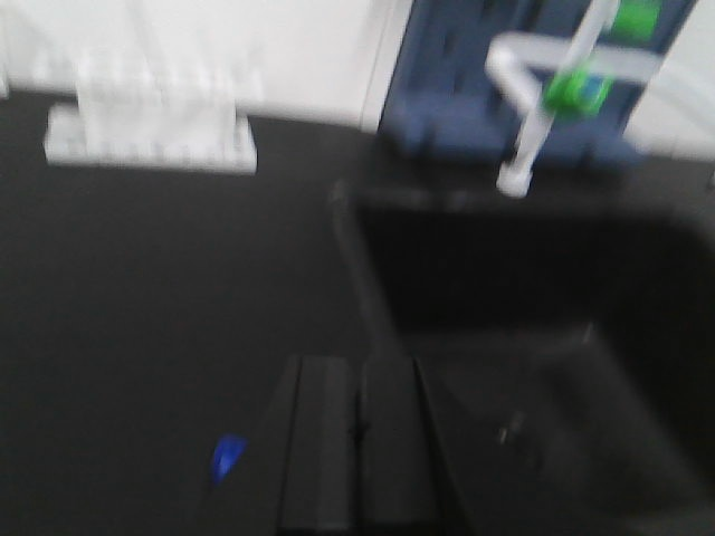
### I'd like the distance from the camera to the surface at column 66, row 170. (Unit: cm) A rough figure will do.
59

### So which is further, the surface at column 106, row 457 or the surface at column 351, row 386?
surface at column 106, row 457

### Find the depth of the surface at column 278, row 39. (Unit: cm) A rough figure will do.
73

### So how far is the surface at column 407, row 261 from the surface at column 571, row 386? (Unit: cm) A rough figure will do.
31

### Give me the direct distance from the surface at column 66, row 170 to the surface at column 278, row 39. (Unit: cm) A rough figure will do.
31

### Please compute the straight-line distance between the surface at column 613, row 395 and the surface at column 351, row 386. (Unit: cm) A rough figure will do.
81

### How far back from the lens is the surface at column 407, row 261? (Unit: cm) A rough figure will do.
74

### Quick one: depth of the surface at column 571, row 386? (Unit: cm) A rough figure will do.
81

